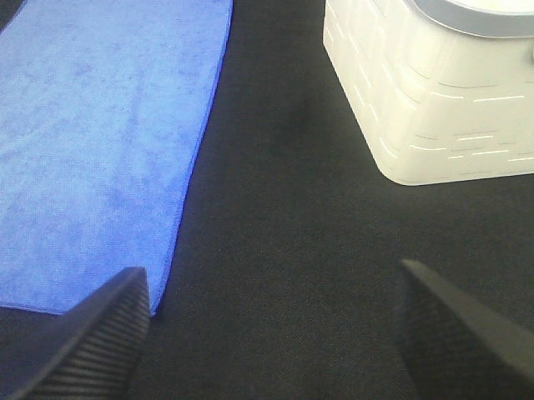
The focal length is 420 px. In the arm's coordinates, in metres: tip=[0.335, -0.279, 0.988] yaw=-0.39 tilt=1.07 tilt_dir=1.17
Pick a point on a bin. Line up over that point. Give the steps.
Bin: pixel (434, 83)
Where the gripper would land: below the image
Gap right in the image ≈ 0.142 m
Gap up in the image ≈ 0.228 m
Image right, in the arm's axes = (cos(yaw), sin(yaw)) = (cos(-0.39), sin(-0.39)) = (0.925, -0.380)
Image up, in the arm's axes = (-sin(yaw), cos(yaw)) = (0.380, 0.925)
Move = gap right × image right + gap up × image up = 0.142 × (0.925, -0.380) + 0.228 × (0.380, 0.925) = (0.218, 0.157) m
Goal = tip + move = (0.335, -0.279) + (0.218, 0.157) = (0.553, -0.122) m
Distance to move = √(0.218² + 0.157²) = 0.269 m
Lined up to begin with (within 0.02 m)? 0.269 ≥ 0.02, so no
